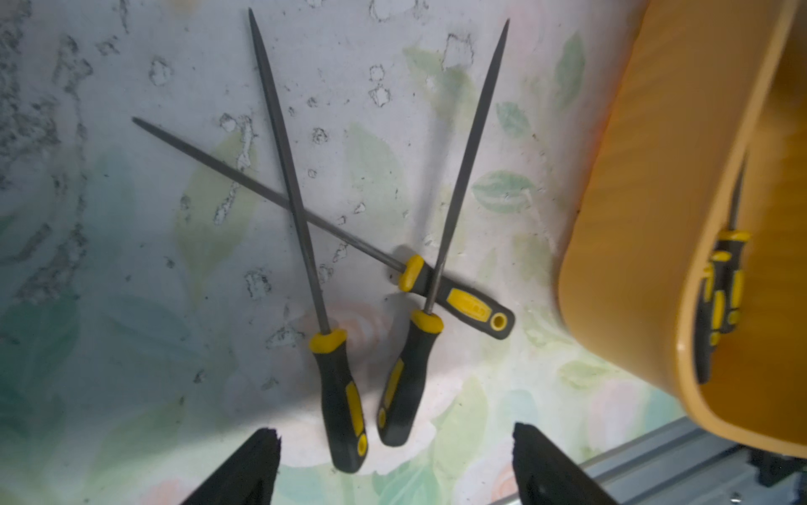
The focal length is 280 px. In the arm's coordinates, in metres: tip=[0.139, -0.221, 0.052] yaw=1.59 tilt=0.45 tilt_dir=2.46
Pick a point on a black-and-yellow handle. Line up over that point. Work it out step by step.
Black-and-yellow handle: pixel (343, 414)
Spot straight below the gripper: (370, 368)
Offset right in the image ≈ -0.014 m
Offset up in the image ≈ -0.011 m
Image right, in the arm's axes = (cos(yaw), sin(yaw)) = (cos(1.59), sin(1.59)) = (-0.019, 1.000)
Image up, in the arm's axes = (-sin(yaw), cos(yaw)) = (-1.000, -0.019)
Move = offset right × image right + offset up × image up = -0.014 × (-0.019, 1.000) + (-0.011) × (-1.000, -0.019) = (0.011, -0.014) m
Goal = tip + move = (0.139, -0.221) + (0.011, -0.014) = (0.150, -0.235) m
Distance to move = √(0.011² + (-0.014)²) = 0.018 m
Lined up already (within 0.02 m)? 0.018 < 0.02, so yes
